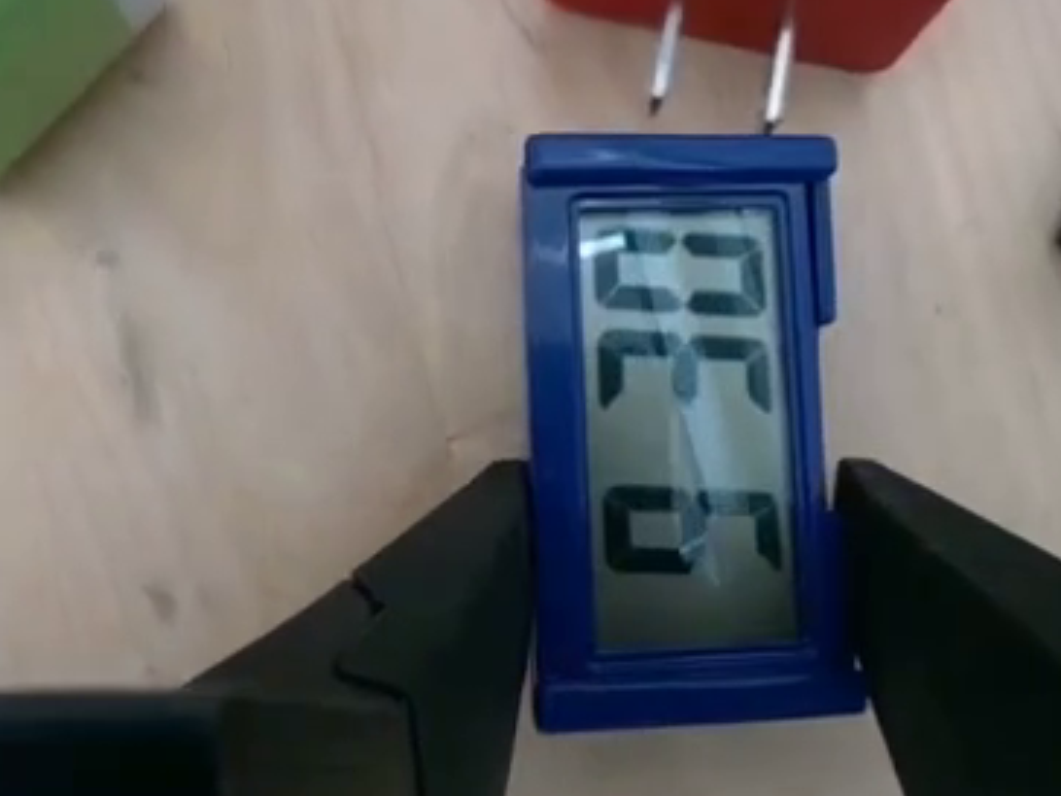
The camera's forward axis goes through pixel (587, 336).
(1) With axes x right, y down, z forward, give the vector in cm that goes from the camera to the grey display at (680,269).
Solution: (0.9, -0.7, 9.6)
